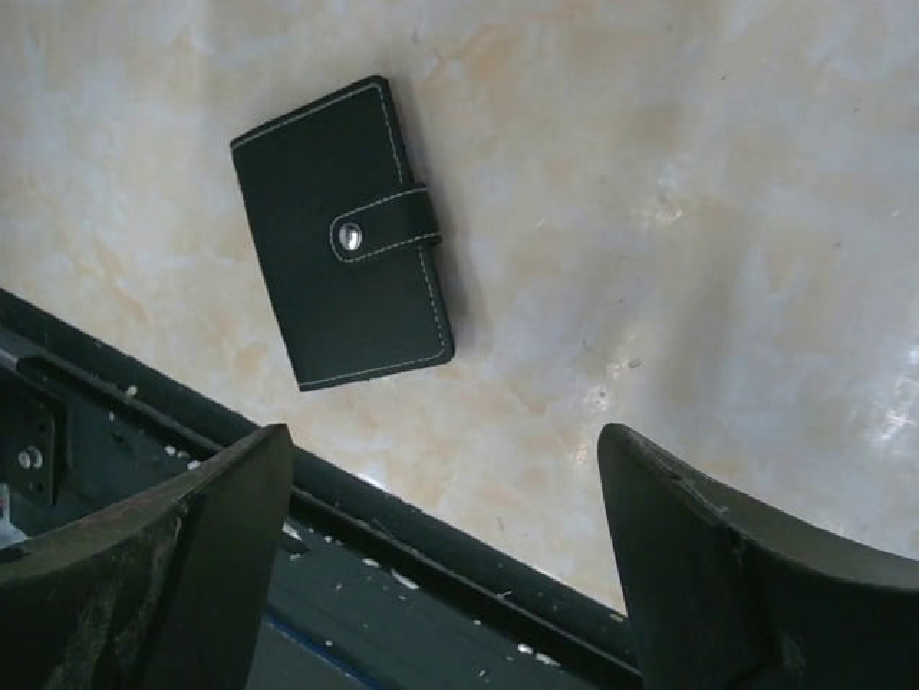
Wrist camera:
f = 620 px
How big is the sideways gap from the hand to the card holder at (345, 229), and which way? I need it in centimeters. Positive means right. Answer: -3.8
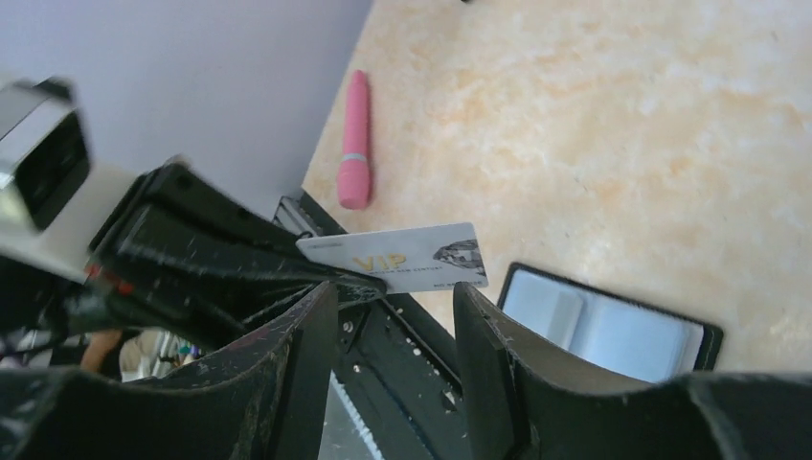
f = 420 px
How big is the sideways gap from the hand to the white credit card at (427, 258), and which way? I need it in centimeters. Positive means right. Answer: +1.4
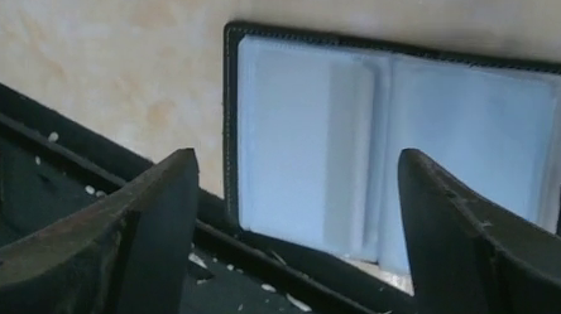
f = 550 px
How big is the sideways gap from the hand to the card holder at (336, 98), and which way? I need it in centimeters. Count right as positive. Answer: +1.4
